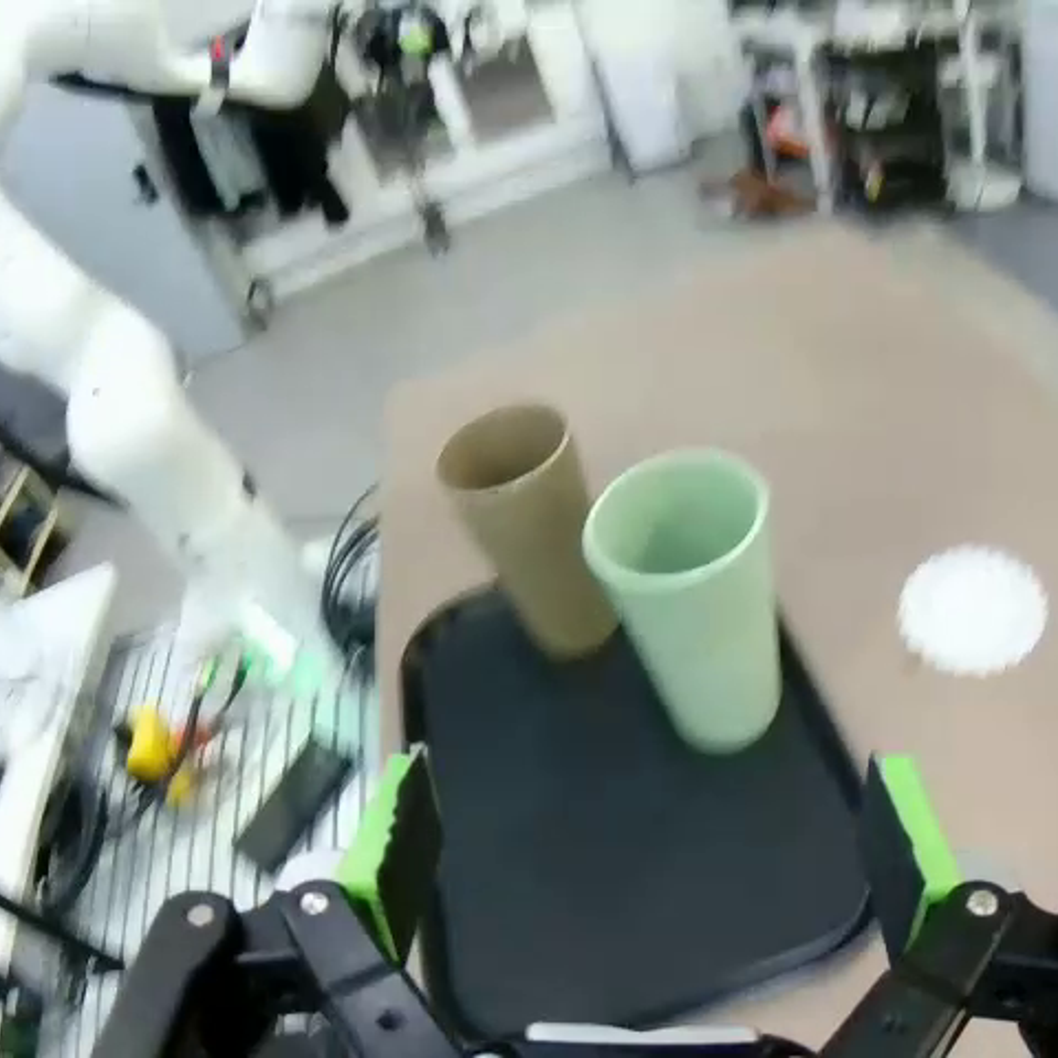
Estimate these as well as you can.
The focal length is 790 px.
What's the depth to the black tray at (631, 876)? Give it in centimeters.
About 41.6 centimeters.
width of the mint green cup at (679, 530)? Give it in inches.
About 3.1 inches.
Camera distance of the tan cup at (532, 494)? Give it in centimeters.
About 42.9 centimeters.
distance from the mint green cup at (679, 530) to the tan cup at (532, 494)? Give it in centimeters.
About 8.3 centimeters.
